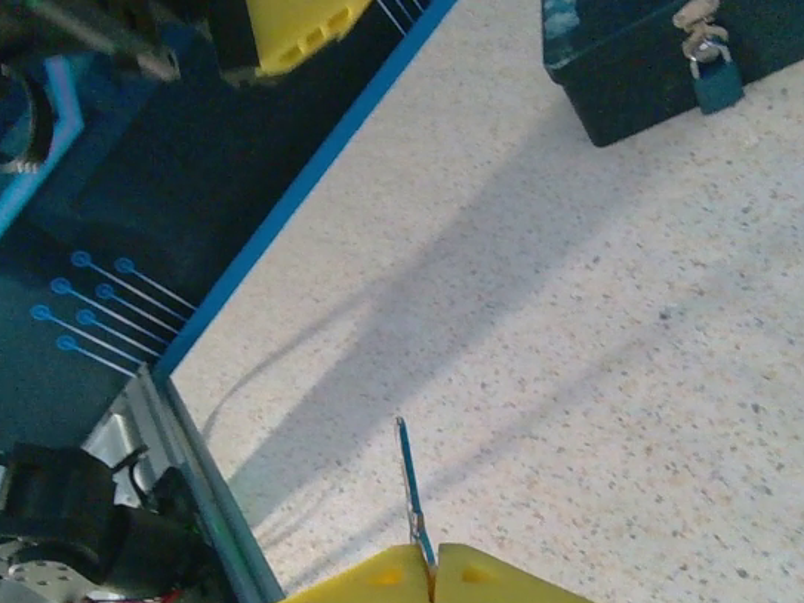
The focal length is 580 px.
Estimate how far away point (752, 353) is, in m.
0.278
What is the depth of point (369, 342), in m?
0.460
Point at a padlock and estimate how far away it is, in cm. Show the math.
Location: (715, 77)
Endpoints: (707, 40), (723, 108)
Span in pixels = sqrt((723 - 707)^2 + (108 - 40)^2) = 70 px
Actual span: about 4.2 cm
Depth = focal length * actual span / span in pixels = 580 * 4.2 / 70 = 34.8 cm
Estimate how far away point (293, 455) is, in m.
0.451
